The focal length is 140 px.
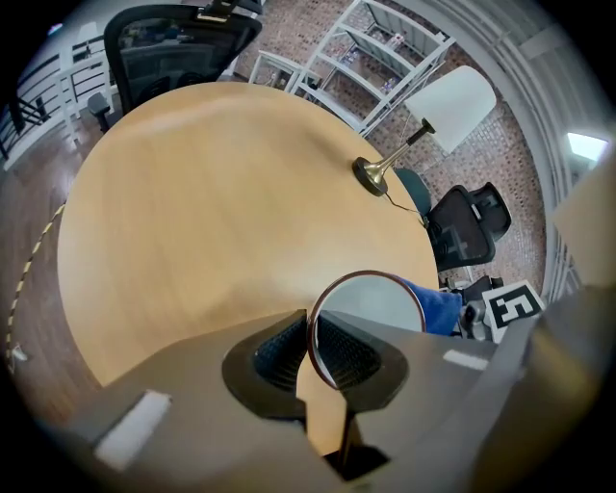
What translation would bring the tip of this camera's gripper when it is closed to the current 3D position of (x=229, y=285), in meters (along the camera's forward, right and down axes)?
(0.018, -0.085, -0.011)

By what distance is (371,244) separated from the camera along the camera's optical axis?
271 millimetres

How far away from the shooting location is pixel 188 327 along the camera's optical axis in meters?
0.094

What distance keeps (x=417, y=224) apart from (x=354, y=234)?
413mm

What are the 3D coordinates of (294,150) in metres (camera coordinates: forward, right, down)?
(0.268, -0.030, -0.188)

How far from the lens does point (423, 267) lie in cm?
38.6

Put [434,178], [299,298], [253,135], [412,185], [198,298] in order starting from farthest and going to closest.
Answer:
[434,178], [412,185], [253,135], [299,298], [198,298]

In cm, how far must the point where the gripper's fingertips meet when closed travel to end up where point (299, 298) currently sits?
5.4

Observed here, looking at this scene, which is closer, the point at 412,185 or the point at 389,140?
the point at 412,185

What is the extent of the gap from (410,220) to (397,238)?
18.7 cm

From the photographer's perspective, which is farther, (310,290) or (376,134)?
(376,134)

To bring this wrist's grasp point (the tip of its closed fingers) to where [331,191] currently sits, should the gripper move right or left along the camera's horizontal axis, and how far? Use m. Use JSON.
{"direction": "right", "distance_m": 0.037}

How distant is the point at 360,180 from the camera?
35.3 centimetres

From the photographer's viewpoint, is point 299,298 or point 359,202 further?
point 359,202

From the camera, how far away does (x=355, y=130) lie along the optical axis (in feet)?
4.097

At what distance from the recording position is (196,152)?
0.159m

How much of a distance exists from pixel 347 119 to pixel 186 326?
1.860 meters

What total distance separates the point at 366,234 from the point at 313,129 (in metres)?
0.339

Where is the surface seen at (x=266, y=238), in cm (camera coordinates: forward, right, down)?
(16.8, -5.0, -0.5)

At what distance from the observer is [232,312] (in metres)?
0.119

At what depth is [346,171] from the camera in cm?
34.2

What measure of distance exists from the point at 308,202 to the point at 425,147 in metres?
2.210

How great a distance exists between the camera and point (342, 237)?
23.5 cm

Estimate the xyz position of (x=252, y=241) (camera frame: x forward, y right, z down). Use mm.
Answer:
(158, -63, -1)

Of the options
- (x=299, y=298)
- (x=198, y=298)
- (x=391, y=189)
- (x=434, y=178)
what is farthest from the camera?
(x=434, y=178)

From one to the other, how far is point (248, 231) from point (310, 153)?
0.241 m
